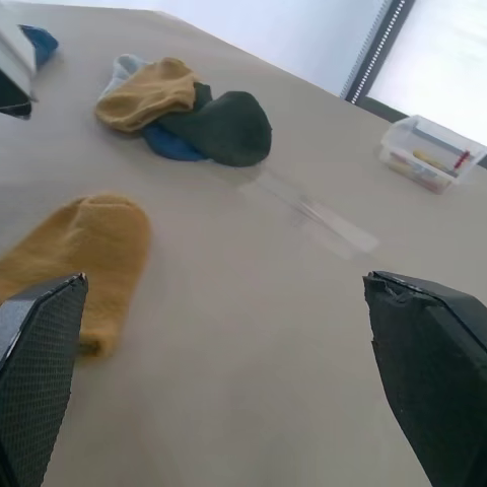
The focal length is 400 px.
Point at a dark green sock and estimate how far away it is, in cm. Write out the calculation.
Location: (228, 127)
Edges: (195, 103), (268, 152)
Size in pixels = sqrt((268 - 195)**2 + (152 - 103)**2) = 88 px
Actual size ~ 8.6 cm
Distance from the camera = focal length * actual size / size in pixels = 400 * 8.6 / 88 = 39.1 cm
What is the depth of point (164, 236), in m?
0.282
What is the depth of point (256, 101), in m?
0.388
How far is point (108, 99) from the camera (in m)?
0.386
